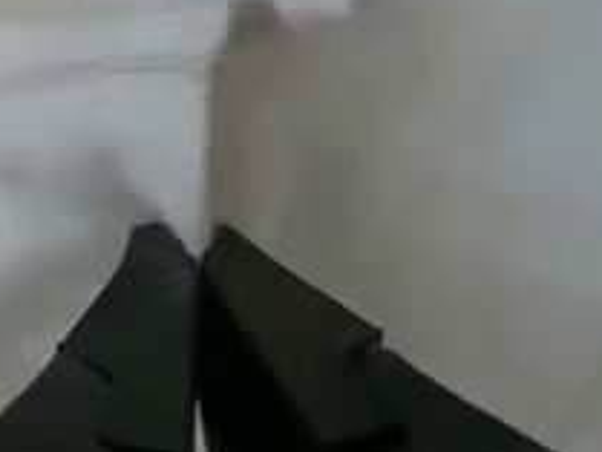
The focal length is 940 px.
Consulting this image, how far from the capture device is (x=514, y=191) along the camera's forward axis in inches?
7.02

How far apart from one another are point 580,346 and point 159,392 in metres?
0.122

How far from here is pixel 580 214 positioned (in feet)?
0.579

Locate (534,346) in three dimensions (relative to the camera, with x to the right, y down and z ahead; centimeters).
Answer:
(3.9, 2.0, 17.6)

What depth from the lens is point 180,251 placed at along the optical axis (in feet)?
0.319

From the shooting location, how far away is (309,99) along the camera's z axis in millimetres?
181

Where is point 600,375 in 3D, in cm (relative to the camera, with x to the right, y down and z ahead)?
(4.9, 2.5, 17.5)

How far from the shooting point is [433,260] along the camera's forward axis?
0.179 metres

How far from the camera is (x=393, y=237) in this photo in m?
0.179

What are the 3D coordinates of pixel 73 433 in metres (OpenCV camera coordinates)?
(-0.015, 0.014, 0.061)

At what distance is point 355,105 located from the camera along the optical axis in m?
0.181

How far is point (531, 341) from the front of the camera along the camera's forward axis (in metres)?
0.177

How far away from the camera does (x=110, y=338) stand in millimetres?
76
